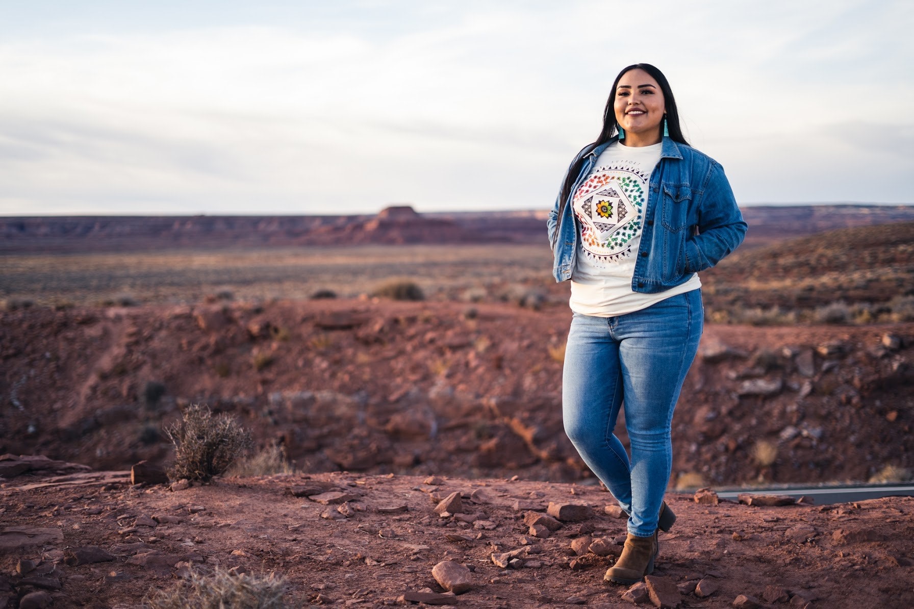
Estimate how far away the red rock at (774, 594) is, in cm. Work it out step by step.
Opposite edges: (762, 595), (789, 595)
Actual size ≈ 11.3 cm
Size in the image = 789 − 762 = 27 px
Focal length ≈ 650 px
Distance from the camera = focal length × actual size ÷ size in the image = 650 × 11.3 ÷ 27 = 272.0 cm
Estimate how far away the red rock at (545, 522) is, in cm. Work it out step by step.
Opposite edges: (523, 516), (562, 525)
Actual size ≈ 22.6 cm
Size in the image = √((562 − 523)² + (525 − 516)²) = 40 px
Distance from the camera = focal length × actual size ÷ size in the image = 650 × 22.6 ÷ 40 = 367.3 cm
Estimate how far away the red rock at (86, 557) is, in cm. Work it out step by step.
Opposite edges: (64, 562), (114, 556)
Actual size ≈ 22.5 cm
Size in the image = √((114 − 64)² + (562 − 556)²) = 50 px
Distance from the camera = focal length × actual size ÷ size in the image = 650 × 22.5 ÷ 50 = 292.5 cm
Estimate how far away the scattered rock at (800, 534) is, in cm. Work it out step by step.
Opposite edges: (786, 538), (812, 525)
Actual size ≈ 15.3 cm
Size in the image = √((812 − 786)² + (538 − 525)²) = 29 px
Distance from the camera = focal length × actual size ÷ size in the image = 650 × 15.3 ÷ 29 = 342.9 cm
